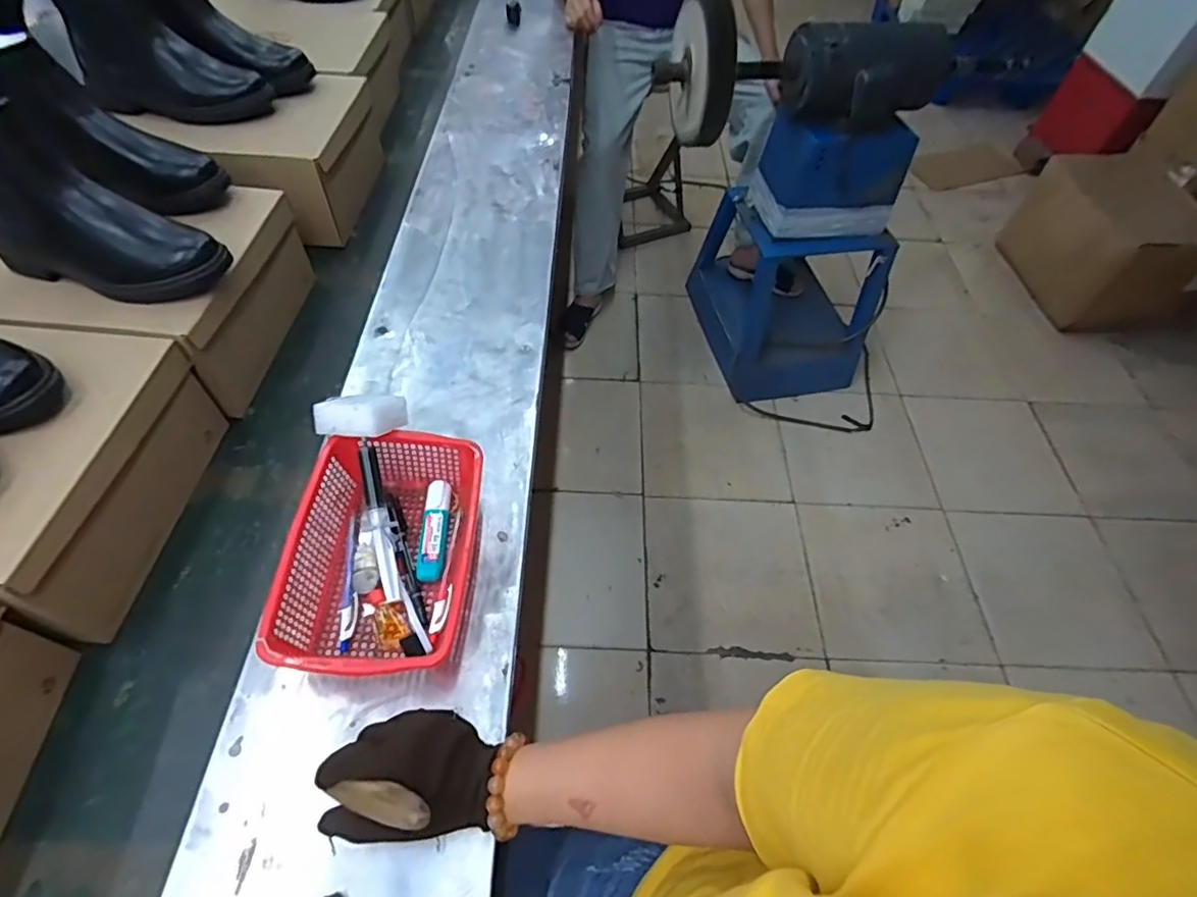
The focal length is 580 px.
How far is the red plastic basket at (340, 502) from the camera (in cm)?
53.8
